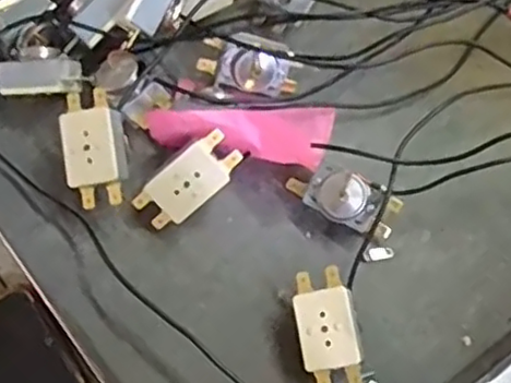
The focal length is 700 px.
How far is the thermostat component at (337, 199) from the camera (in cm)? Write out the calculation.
Edges: (285, 185), (392, 230)
True size ≈ 6.3 cm
Apparent size = √((392 - 285)² + (230 - 185)²) = 116 px
Distance = focal length × true size / apparent size = 700 × 6.3 / 116 = 38.0 cm
